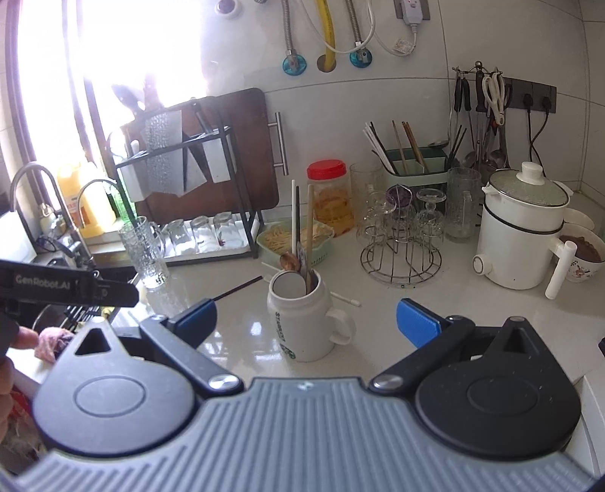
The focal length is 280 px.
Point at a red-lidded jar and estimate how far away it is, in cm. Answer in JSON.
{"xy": [332, 209], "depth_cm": 64.9}
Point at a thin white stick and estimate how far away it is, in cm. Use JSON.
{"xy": [356, 303], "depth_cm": 46.7}
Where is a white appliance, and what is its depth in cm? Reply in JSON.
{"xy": [524, 209], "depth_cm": 33.9}
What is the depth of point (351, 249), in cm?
61.5
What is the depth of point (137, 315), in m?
0.506
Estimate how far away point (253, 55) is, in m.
0.558
